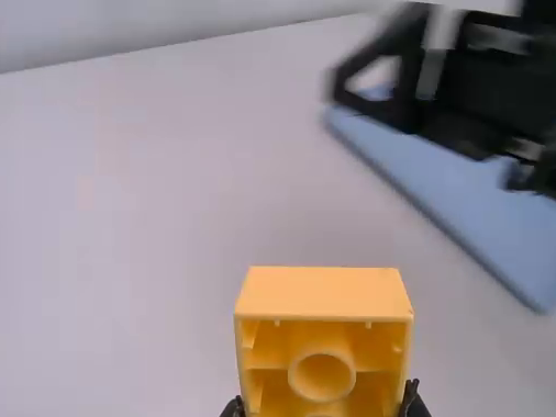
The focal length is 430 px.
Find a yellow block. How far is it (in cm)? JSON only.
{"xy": [323, 334], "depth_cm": 7.7}
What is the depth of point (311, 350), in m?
0.076
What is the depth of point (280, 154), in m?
0.493
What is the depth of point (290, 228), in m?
0.426
